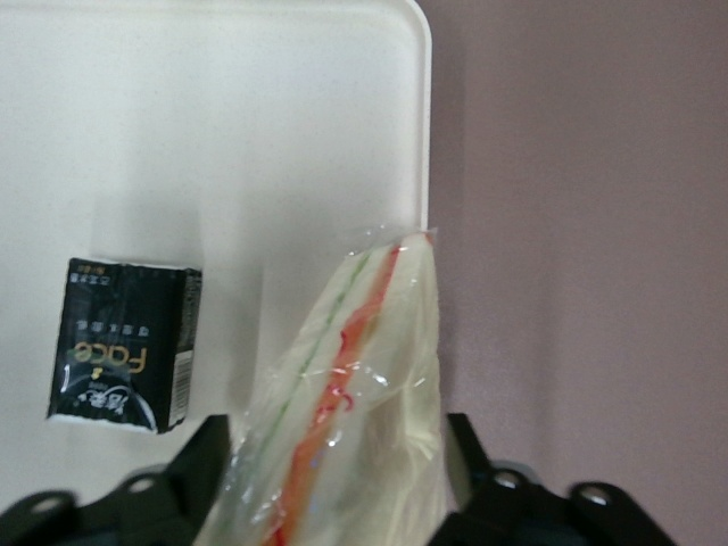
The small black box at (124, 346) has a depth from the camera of 191 mm.
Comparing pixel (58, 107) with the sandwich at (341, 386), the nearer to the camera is the sandwich at (341, 386).
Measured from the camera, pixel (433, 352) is 194 mm away.
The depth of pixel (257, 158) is 224 mm.
